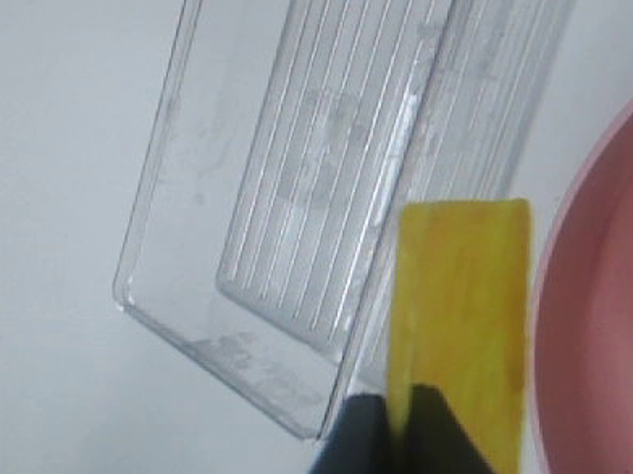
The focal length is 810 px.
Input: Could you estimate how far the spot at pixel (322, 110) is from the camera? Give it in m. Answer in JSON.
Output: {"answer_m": 0.349}
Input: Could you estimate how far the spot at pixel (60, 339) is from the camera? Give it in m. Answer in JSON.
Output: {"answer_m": 0.480}
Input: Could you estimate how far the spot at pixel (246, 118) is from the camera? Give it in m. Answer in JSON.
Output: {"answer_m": 0.381}
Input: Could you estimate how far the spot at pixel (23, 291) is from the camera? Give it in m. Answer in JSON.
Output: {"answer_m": 0.510}
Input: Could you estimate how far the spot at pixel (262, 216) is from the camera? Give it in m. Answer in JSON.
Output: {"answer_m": 0.371}
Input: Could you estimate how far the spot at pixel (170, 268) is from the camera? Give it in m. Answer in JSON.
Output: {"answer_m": 0.411}
